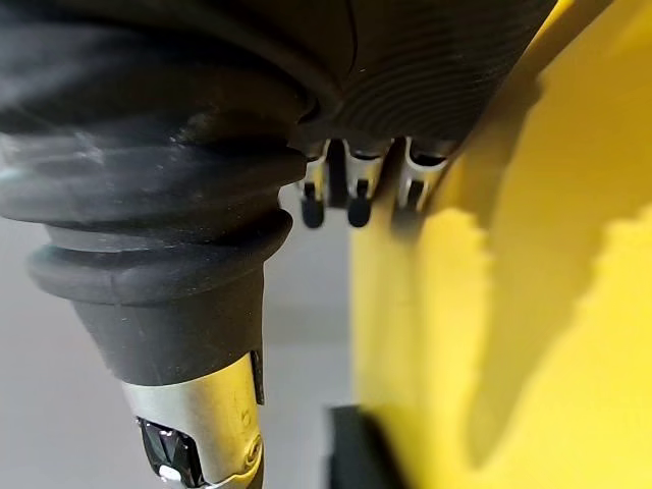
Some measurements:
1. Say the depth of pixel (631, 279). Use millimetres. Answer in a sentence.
The estimated depth of pixel (631, 279) from the camera is 64 mm.
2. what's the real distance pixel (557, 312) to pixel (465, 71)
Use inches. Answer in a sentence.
In the real scene, pixel (557, 312) and pixel (465, 71) are separated by 2.7 in, point to point.
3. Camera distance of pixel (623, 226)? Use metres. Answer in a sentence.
Pixel (623, 226) lies at roughly 0.065 m from the camera.
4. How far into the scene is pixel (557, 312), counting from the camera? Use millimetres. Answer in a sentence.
Along the camera's viewing axis, pixel (557, 312) is 86 mm out.
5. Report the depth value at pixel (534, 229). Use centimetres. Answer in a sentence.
The camera is separated from pixel (534, 229) by 9.5 cm.
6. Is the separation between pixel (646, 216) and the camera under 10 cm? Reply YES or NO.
YES.
